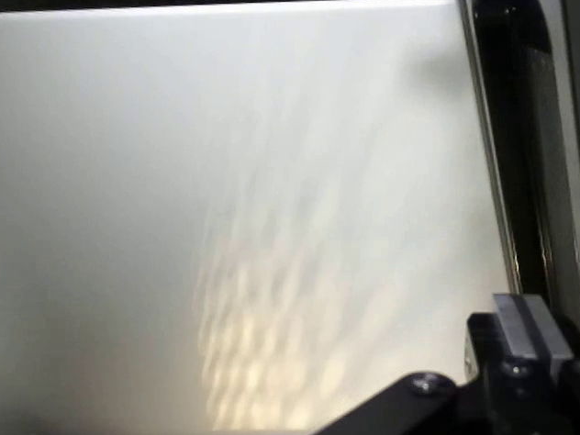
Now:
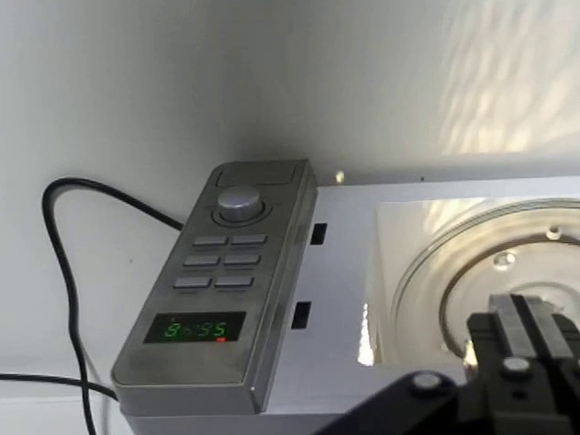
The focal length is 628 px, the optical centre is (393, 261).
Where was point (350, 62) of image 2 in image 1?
[92, 329]
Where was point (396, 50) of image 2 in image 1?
[144, 319]
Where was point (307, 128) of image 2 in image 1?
[49, 396]
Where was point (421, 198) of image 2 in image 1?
out of view
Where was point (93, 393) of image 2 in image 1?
out of view
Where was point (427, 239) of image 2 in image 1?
out of view
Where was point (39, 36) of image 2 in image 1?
out of view
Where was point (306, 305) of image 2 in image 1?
out of view
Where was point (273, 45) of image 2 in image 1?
[0, 308]
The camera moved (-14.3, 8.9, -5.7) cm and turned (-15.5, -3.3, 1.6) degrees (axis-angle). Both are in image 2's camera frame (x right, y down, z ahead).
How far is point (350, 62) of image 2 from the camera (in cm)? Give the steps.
Same point in image 1: (92, 329)
Lens distortion: small
With the camera's turn undone = (92, 329) rotated by (15.5, 3.3, -1.6) degrees = (134, 166)
Shift in x = 134 - 350 = -216 px
Pixels from centre = 134 - 393 = -259 px
Depth = (focal length * move right - pixels from centre * move ahead) / shift = (628 * (-14.3) - (-259) * (-5.7)) / (-216) = (-8980.4 - 1476.3) / (-216) = -10456.7 / (-216) = 48.4 cm
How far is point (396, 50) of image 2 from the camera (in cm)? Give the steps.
Same point in image 1: (144, 319)
Lens distortion: small
With the camera's turn undone = (144, 319) rotated by (15.5, 3.3, -1.6) degrees = (182, 155)
Shift in x = 182 - 396 = -214 px
Pixels from centre = 182 - 393 = -211 px
Depth = (focal length * move right - pixels from centre * move ahead) / shift = (628 * (-14.3) - (-211) * (-5.7)) / (-214) = (-8980.4 - 1202.7) / (-214) = -10183.1 / (-214) = 47.6 cm
